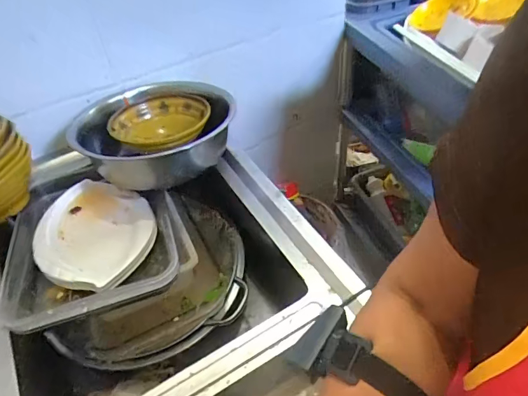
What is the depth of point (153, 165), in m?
0.741
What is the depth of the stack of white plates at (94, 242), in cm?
72.7
